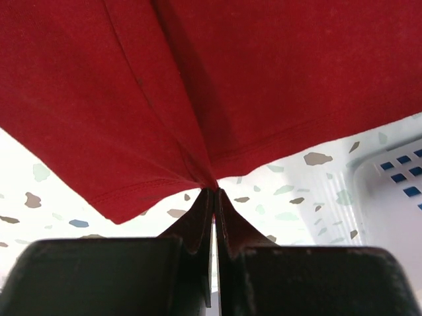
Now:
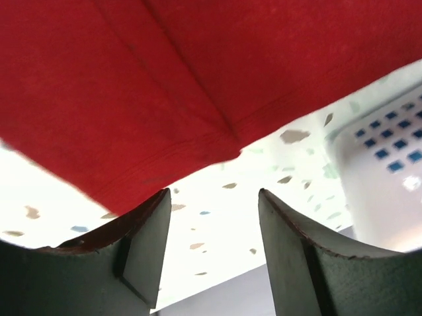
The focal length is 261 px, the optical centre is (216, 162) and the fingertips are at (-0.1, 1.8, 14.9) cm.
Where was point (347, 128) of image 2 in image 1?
[371, 159]
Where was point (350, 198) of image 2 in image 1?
[370, 230]
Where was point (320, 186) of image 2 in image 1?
[330, 211]
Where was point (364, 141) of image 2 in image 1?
[391, 175]
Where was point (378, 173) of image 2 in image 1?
[406, 210]
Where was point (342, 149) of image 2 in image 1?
[366, 179]
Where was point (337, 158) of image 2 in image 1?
[357, 187]
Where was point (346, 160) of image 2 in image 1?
[369, 191]
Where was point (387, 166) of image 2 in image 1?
[418, 204]
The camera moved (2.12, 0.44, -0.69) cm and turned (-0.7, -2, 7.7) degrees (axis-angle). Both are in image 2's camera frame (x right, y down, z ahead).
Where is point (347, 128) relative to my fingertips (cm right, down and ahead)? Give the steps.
Same point in image 1: (371, 159)
Lens distortion: small
With the camera's turn undone = (371, 159) rotated by (0.7, 2, -7.7) degrees = (382, 134)
Disparity in x = 382 − 347 = 35 px
Pixels from centre = 382 − 216 = 166 px
Depth = (focal length × move right − pixels from centre × move ahead) / disparity = (261 × 2.12 − 166 × (-0.69)) / 35 = (553.32 − (-114.54)) / 35 = 667.86 / 35 = 19.1 cm
Right of the camera = (x − centre x) × depth / focal length = (347 − 216) × 19.1 / 261 = 9.6 cm
Down from the camera = (y − centre y) × depth / focal length = (128 − 162) × 19.1 / 261 = -2.5 cm
From the fingertips = (right, down, depth) − fingertips = (9.6, -2.5, 19.1) − (-0.1, 1.8, 14.9) = (9.7, -4.3, 4.2) cm
Between the fingers? no
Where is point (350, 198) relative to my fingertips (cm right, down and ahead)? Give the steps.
Same point in image 1: (370, 230)
Lens distortion: small
With the camera's turn undone = (370, 230) rotated by (0.7, 2, -7.7) degrees = (390, 206)
Disparity in x = 390 − 350 = 40 px
Pixels from centre = 390 − 216 = 174 px
Depth = (focal length × move right − pixels from centre × move ahead) / disparity = (261 × 2.12 − 174 × (-0.69)) / 40 = (553.32 − (-120.06)) / 40 = 673.38 / 40 = 16.8 cm
Right of the camera = (x − centre x) × depth / focal length = (350 − 216) × 16.8 / 261 = 8.6 cm
Down from the camera = (y − centre y) × depth / focal length = (198 − 162) × 16.8 / 261 = 2.3 cm
From the fingertips = (right, down, depth) − fingertips = (8.6, 2.3, 16.8) − (-0.1, 1.8, 14.9) = (8.7, 0.5, 1.9) cm
Between the fingers? no
